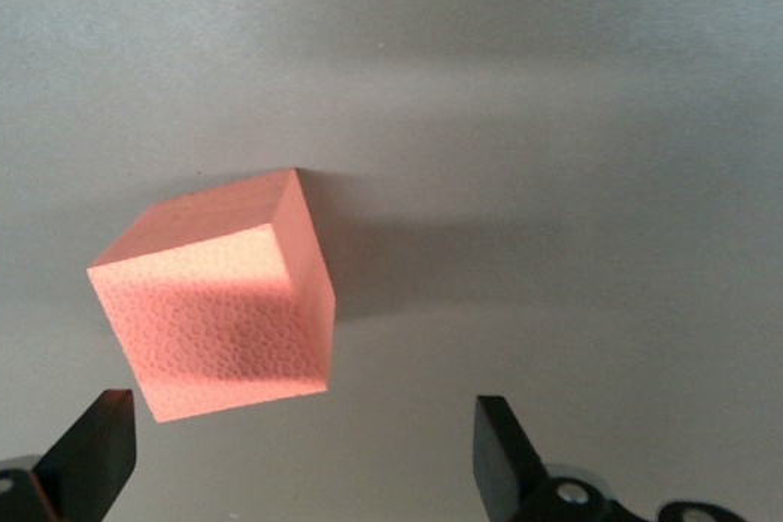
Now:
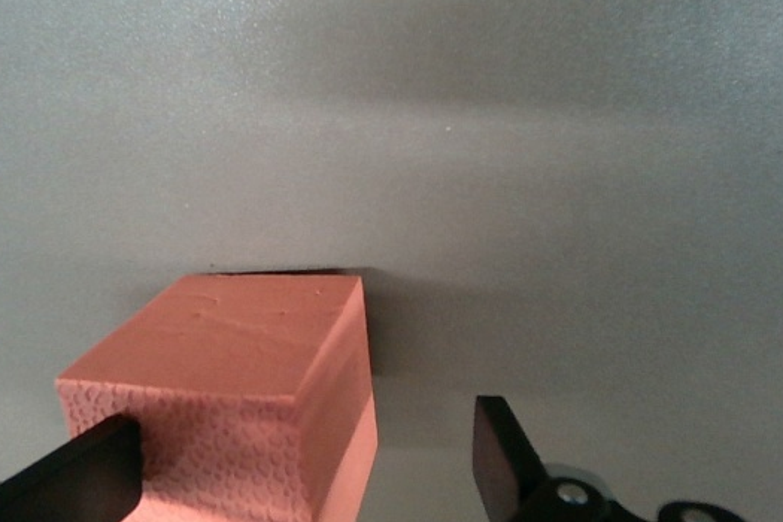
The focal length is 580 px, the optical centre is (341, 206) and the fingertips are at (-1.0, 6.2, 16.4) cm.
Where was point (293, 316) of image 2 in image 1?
[253, 195]
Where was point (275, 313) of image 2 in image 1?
[238, 198]
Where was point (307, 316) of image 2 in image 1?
[263, 192]
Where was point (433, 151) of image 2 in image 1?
[398, 92]
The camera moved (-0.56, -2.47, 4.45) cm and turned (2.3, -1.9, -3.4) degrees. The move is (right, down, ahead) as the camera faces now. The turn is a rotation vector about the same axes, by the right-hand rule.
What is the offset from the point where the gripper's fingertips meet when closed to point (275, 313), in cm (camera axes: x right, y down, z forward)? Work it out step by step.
Match in image 1: (238, 198)
Lens distortion: small
With the camera's turn undone = (238, 198) rotated by (-2.3, 1.9, 3.4) degrees = (258, 216)
Parallax in y = 216 - 313 = -97 px
Pixels from centre = 216 - 206 = 10 px
Depth = (focal length * move down - pixels from centre * move ahead) / parallax = (580 * (-2.47) - 10 * 4.45) / (-97) = (-1432.6 - 44.5) / (-97) = -1477.1 / (-97) = 15.2 cm
Right of the camera = (x - centre x) * depth / focal length = (275 - 341) * 15.2 / 580 = -1.7 cm
Down from the camera = (y - centre y) * depth / focal length = (313 - 206) * 15.2 / 580 = 2.8 cm
Offset = (right, down, depth) - fingertips = (-1.7, 2.8, 15.2) - (-1.0, 6.2, 16.4) = (-0.7, -3.4, -1.2) cm
If I closed now, would that point be between the fingertips? no
